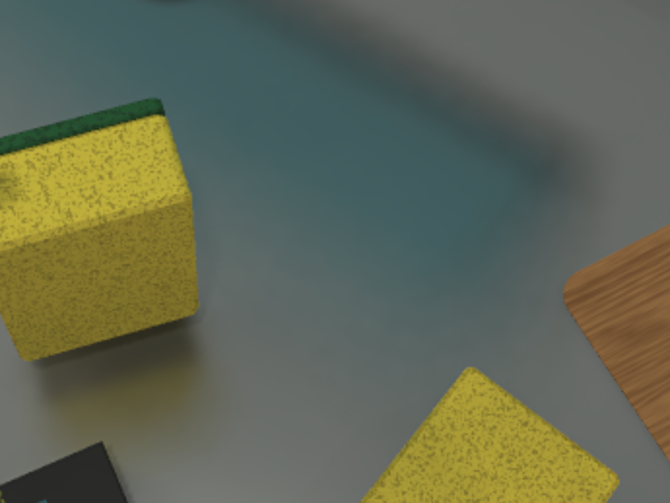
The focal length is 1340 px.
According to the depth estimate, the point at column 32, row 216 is 419 mm from the camera.
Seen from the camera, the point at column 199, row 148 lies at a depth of 586 mm.
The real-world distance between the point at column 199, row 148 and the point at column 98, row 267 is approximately 144 mm.
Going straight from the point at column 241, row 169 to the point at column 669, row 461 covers 213 mm.
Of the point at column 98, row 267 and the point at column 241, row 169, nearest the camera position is the point at column 98, row 267.
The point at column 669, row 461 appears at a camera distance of 545 mm.
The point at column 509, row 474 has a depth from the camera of 510 mm.
